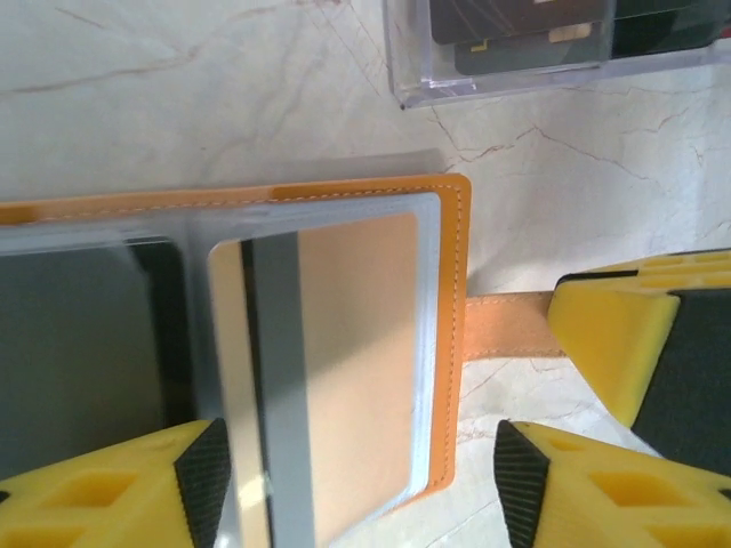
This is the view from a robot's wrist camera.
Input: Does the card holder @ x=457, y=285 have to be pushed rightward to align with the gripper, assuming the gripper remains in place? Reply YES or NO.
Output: NO
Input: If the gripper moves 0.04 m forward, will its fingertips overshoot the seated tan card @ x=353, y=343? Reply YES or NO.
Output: YES
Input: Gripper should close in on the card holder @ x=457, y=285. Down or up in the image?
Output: up
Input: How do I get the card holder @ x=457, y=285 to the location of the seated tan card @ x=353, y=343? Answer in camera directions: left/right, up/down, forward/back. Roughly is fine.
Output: 0.03 m to the left, 0.01 m down, 0.02 m back
